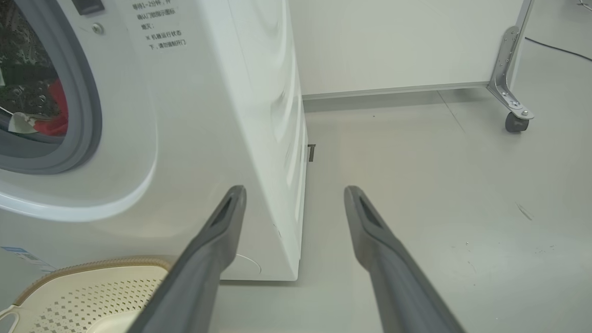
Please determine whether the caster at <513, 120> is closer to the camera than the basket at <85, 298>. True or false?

false

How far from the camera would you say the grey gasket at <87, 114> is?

24.5 cm

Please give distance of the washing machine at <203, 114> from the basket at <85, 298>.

43.4 cm

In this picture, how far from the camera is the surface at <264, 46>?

31.7 cm

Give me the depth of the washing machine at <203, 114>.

22.4 cm

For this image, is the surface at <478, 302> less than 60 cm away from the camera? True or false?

true

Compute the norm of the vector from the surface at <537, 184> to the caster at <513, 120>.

20.2 cm

